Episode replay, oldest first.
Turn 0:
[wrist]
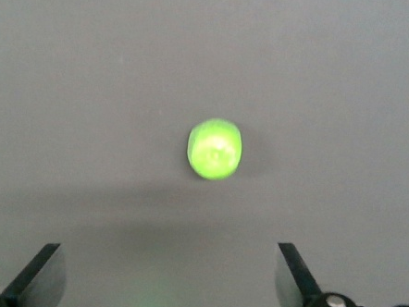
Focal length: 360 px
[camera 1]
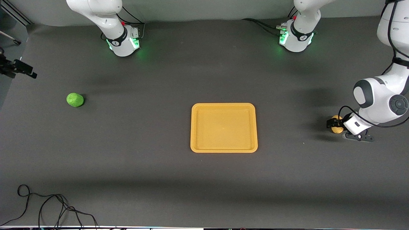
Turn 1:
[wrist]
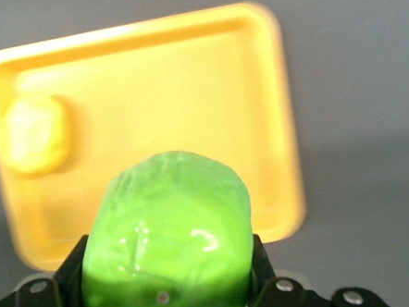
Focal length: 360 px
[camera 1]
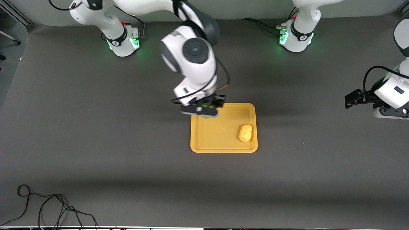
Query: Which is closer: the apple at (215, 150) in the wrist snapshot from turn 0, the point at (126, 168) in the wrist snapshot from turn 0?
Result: The apple at (215, 150) in the wrist snapshot from turn 0
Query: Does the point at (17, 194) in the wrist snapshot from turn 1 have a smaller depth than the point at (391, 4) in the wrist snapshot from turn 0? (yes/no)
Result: Yes
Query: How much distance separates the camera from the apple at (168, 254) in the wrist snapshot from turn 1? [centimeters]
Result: About 11.2 cm
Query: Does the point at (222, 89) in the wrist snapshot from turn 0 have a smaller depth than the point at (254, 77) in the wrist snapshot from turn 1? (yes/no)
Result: No
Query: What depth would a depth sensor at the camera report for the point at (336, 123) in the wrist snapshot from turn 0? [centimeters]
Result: About 48.9 cm
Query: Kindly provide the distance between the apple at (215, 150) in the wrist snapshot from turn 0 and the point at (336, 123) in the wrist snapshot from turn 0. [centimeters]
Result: About 18.2 cm
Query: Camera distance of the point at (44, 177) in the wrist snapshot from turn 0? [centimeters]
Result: About 50.1 cm
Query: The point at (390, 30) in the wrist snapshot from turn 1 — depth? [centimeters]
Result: About 38.8 cm
